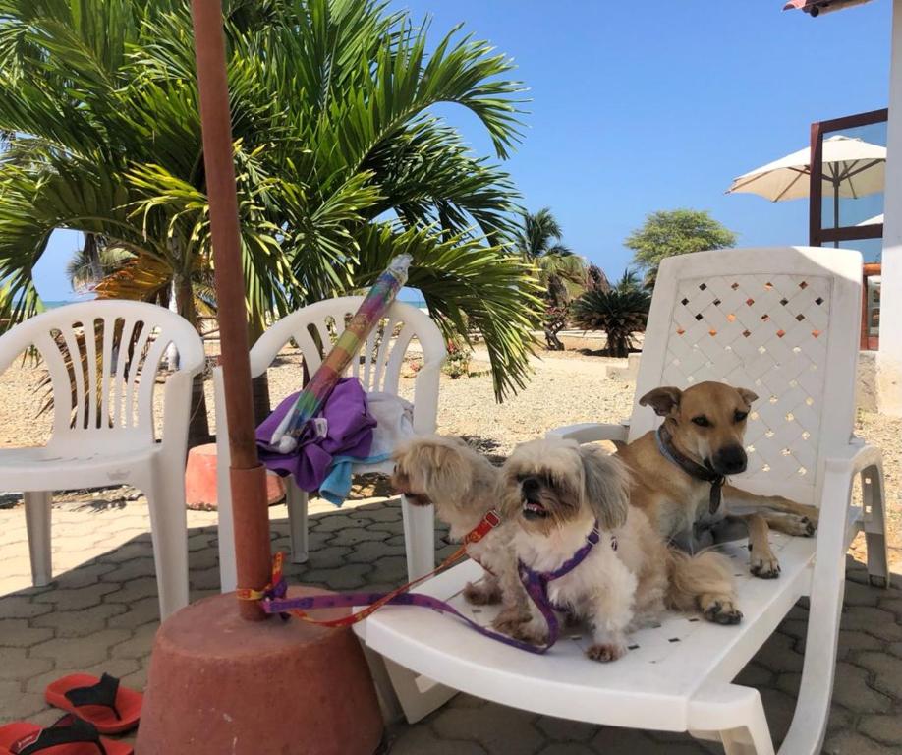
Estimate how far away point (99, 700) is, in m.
2.63
